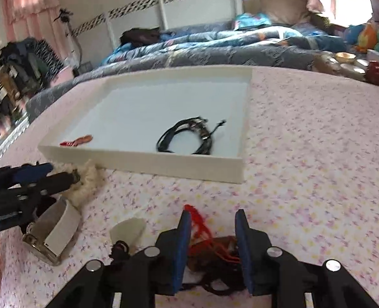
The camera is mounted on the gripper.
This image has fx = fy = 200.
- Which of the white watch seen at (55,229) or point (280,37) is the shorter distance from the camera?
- the white watch seen at (55,229)
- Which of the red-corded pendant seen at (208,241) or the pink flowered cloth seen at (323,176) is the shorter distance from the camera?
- the red-corded pendant
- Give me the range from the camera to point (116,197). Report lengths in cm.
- Its depth is about 20.3 cm.
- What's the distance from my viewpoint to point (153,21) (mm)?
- It's about 2354 mm away.
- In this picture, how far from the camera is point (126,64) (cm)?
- Point (126,64) sits about 83.9 cm away.
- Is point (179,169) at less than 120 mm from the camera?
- no
